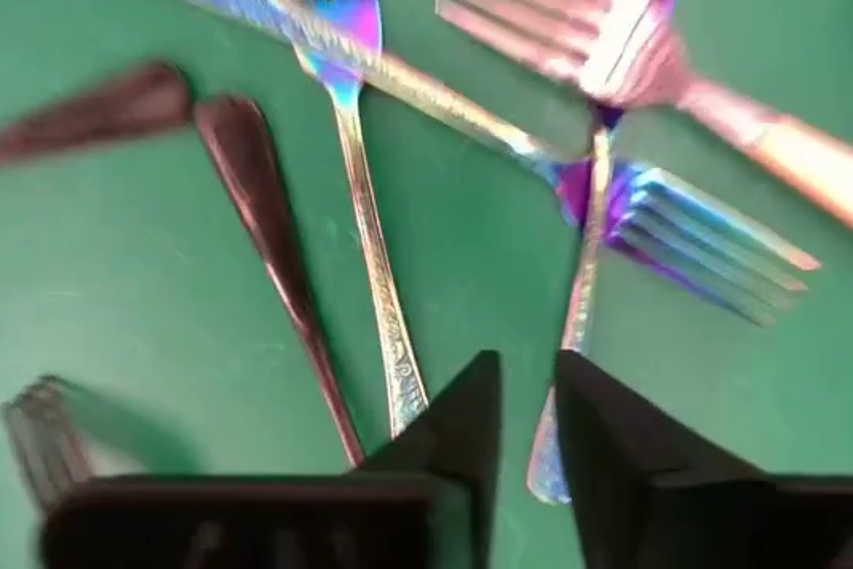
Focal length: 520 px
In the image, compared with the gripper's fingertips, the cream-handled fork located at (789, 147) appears higher.
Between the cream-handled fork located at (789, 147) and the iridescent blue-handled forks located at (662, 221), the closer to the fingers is the iridescent blue-handled forks.
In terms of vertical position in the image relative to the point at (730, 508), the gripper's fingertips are further up.
